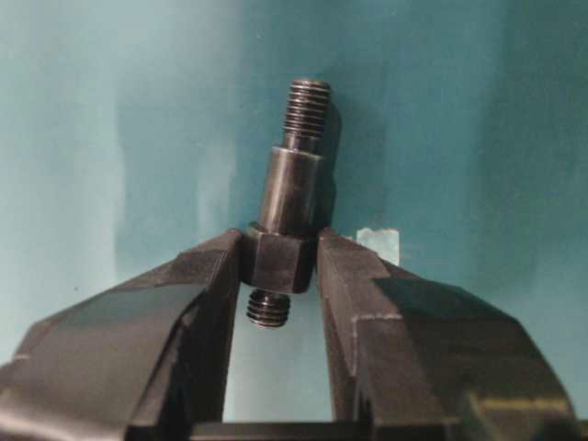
What depth does the camera see pixel column 529, row 96 at?
131 mm
Estimate, in the real 3D scene, the distance from pixel column 457, row 129 to pixel column 529, row 96.
17 mm
Camera-to-pixel column 486, row 73 range?
130 mm
Where along the depth axis is pixel column 436, row 221, counting from the camera?
140 mm
From pixel column 436, row 118, how far is pixel column 486, row 73?
14 mm
